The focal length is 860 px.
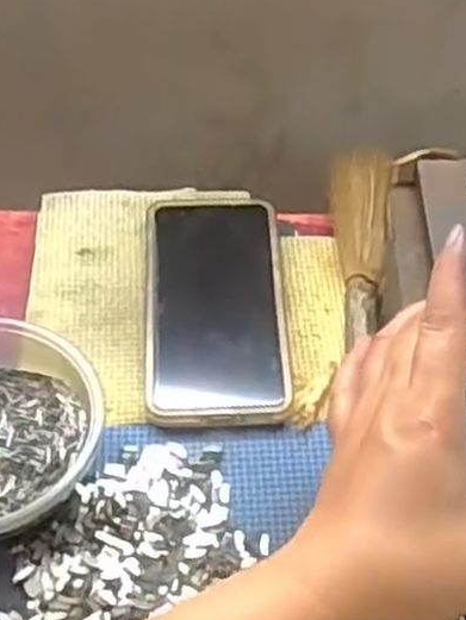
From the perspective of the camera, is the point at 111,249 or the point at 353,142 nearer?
the point at 111,249

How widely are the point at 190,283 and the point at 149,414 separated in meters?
0.083

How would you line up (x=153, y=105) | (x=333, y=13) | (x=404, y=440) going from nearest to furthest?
(x=404, y=440) < (x=333, y=13) < (x=153, y=105)

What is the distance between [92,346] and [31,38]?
0.311 m

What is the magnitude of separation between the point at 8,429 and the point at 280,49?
0.377m

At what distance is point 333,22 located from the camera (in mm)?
638

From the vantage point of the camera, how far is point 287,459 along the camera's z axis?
17.19 inches

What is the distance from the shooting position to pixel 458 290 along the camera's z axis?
324 millimetres

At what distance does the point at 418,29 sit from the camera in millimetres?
620

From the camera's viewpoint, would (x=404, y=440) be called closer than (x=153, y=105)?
Yes

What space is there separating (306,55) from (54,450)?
1.265ft

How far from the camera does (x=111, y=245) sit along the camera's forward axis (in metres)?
0.530

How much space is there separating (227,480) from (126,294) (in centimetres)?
13.5

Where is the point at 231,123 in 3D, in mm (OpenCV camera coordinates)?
(0, -146, 713)

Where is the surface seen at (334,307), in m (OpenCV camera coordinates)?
(0.059, 0.000, 0.503)

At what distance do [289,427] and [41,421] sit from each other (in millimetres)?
126

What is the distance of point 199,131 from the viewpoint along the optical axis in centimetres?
72.3

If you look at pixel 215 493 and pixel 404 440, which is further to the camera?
pixel 215 493

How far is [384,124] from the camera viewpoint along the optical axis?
0.677 meters

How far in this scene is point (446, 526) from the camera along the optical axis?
0.930 feet

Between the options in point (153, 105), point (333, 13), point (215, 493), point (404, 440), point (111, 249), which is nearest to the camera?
point (404, 440)

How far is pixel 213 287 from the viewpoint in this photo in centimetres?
48.7

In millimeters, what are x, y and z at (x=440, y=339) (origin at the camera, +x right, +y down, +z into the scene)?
(76, 11, 316)
